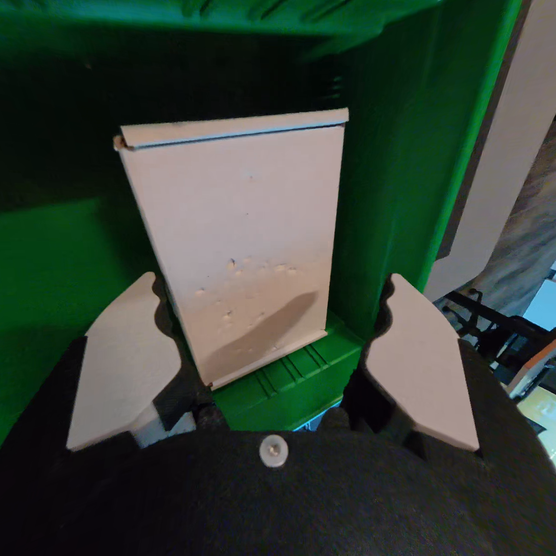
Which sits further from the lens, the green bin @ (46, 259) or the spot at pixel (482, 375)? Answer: The green bin @ (46, 259)
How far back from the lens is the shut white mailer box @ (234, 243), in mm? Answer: 122 millimetres
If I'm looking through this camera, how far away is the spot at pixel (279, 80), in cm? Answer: 15 centimetres
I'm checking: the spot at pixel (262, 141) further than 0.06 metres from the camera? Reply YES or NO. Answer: YES
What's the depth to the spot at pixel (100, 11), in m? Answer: 0.07 metres
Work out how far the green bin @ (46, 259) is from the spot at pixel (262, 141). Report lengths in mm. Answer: 137 millimetres
